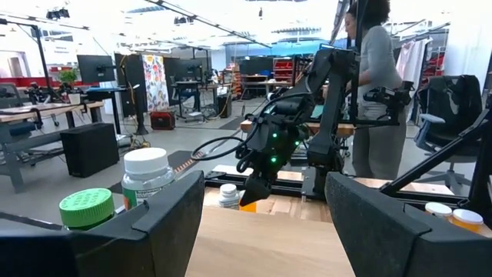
### Relative to the gripper, is the green cap at [86, 207] on the left?
Yes.

### If I'm looking through this camera, how far away is the green cap at [86, 207]?
0.224 m.

